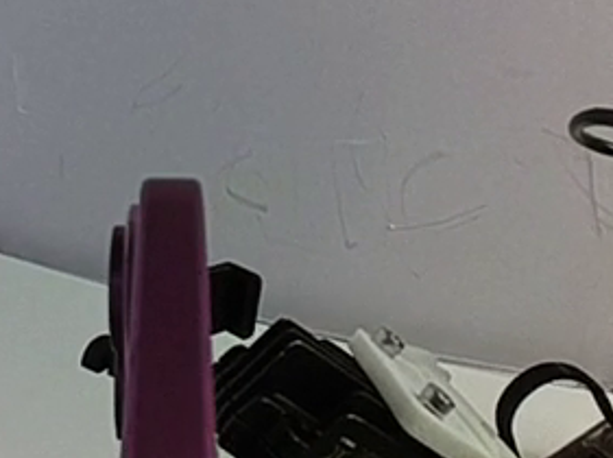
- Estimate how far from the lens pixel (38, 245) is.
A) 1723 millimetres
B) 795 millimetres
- B)
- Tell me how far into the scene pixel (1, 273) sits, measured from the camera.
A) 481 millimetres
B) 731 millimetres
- B)
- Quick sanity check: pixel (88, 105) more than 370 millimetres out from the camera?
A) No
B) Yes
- B)
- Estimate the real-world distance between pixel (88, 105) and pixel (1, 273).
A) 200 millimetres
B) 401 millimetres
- A)
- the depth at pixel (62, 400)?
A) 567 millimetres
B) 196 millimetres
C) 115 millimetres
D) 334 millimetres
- A)
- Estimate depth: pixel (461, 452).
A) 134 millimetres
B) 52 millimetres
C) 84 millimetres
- A)
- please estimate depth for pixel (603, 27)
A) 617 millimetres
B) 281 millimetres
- A)
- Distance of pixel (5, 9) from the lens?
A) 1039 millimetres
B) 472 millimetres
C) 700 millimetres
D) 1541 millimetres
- C)
